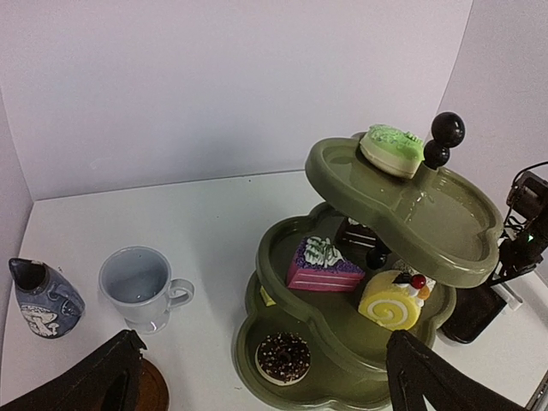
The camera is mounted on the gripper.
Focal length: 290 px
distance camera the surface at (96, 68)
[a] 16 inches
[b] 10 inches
a
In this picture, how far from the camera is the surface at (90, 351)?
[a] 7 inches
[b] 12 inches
b
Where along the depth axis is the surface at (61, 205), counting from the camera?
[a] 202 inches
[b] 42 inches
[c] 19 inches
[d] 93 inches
c
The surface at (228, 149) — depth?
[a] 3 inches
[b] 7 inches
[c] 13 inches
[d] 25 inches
d
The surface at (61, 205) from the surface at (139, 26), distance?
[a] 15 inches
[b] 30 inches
a
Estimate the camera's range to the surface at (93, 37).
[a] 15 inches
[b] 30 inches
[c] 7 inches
a
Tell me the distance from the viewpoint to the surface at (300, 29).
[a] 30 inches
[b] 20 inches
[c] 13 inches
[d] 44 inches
b
